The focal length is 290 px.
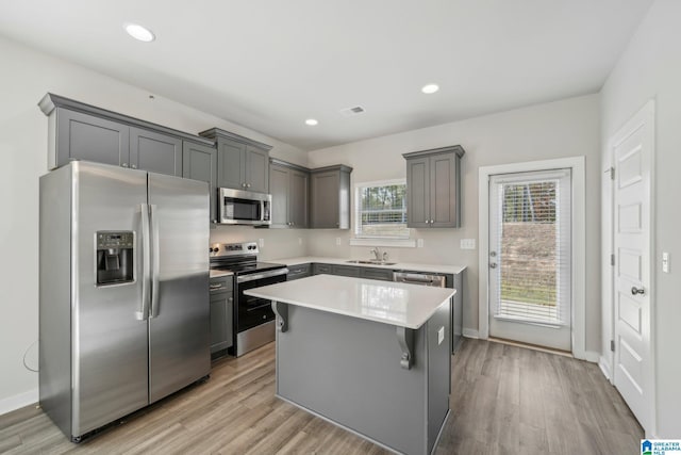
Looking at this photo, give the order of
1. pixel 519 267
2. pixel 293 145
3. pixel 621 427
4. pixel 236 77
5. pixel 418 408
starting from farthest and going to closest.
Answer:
pixel 293 145, pixel 519 267, pixel 236 77, pixel 621 427, pixel 418 408

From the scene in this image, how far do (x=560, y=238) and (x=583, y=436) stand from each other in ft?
6.93

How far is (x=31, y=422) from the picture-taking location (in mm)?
2125

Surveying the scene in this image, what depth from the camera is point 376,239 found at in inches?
184

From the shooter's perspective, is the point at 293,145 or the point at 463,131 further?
the point at 293,145

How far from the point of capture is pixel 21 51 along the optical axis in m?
2.34

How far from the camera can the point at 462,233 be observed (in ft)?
12.8

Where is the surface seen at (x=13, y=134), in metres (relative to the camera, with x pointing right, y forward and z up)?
(-2.59, 2.30, 0.73)

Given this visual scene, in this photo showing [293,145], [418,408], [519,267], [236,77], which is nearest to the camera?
[418,408]

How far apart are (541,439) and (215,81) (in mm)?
3986

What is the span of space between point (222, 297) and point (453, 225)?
2.90 metres

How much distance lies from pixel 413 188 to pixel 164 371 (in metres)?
3.42

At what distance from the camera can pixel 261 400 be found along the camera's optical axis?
2418 mm

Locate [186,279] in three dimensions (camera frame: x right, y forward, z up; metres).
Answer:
(-1.32, 2.49, -0.45)

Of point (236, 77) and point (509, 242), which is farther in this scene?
point (509, 242)

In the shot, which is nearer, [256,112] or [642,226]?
[642,226]

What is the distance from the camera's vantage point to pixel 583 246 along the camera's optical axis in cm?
318

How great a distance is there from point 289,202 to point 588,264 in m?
3.89

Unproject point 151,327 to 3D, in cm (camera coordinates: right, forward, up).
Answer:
(-147, 226, -78)

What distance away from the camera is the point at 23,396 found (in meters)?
2.31

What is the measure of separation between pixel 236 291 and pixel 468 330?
298 centimetres

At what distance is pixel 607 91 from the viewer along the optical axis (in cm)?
287

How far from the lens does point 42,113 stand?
8.01ft
